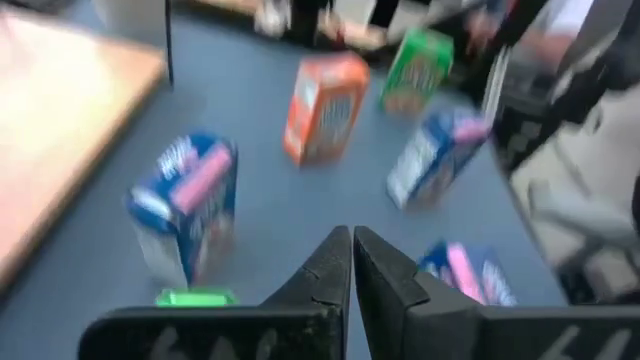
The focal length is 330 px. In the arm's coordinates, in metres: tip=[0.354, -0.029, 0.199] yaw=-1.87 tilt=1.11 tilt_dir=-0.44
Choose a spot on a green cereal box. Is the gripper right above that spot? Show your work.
Green cereal box: at (423, 61)
Going straight down, the gripper lands: below the picture
Offset right in the picture ≈ 0.170 m
Offset up in the picture ≈ 0.392 m
Picture right, in the arm's axes = (cos(yaw), sin(yaw)) = (cos(-1.87), sin(-1.87)) = (-0.295, -0.956)
Picture up, in the arm's axes = (-sin(yaw), cos(yaw)) = (0.956, -0.295)
Move = offset right × picture right + offset up × picture up = 0.170 × (-0.295, -0.956) + 0.392 × (0.956, -0.295) = (0.325, -0.278) m
Goal = tip + move = (0.354, -0.029) + (0.325, -0.278) = (0.679, -0.307) m
Distance to move = √(0.325² + (-0.278)²) = 0.428 m
Lined up (within 0.02 m)? 0.428 ≥ 0.02, so no
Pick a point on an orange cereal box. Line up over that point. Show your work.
Orange cereal box: at (332, 83)
Going straight down, the gripper lands: below the picture
Offset right in the picture ≈ 0.022 m
Offset up in the picture ≈ 0.240 m
Picture right, in the arm's axes = (cos(yaw), sin(yaw)) = (cos(-1.87), sin(-1.87)) = (-0.295, -0.956)
Picture up, in the arm's axes = (-sin(yaw), cos(yaw)) = (0.956, -0.295)
Move = offset right × picture right + offset up × picture up = 0.022 × (-0.295, -0.956) + 0.240 × (0.956, -0.295) = (0.223, -0.092) m
Goal = tip + move = (0.354, -0.029) + (0.223, -0.092) = (0.577, -0.121) m
Distance to move = √(0.223² + (-0.092)²) = 0.241 m
Lined up before the move (within 0.02 m)? 0.241 ≥ 0.02, so no
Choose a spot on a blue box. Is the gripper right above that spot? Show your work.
Blue box: at (181, 201)
Going straight down, the gripper lands: below the picture
Offset right in the picture ≈ -0.077 m
Offset up in the picture ≈ 0.062 m
Picture right, in the arm's axes = (cos(yaw), sin(yaw)) = (cos(-1.87), sin(-1.87)) = (-0.295, -0.956)
Picture up, in the arm's axes = (-sin(yaw), cos(yaw)) = (0.956, -0.295)
Move = offset right × picture right + offset up × picture up = -0.077 × (-0.295, -0.956) + 0.062 × (0.956, -0.295) = (0.082, 0.055) m
Goal = tip + move = (0.354, -0.029) + (0.082, 0.055) = (0.436, 0.026) m
Distance to move = √(0.082² + 0.055²) = 0.099 m
Lined up (within 0.02 m)? 0.099 ≥ 0.02, so no
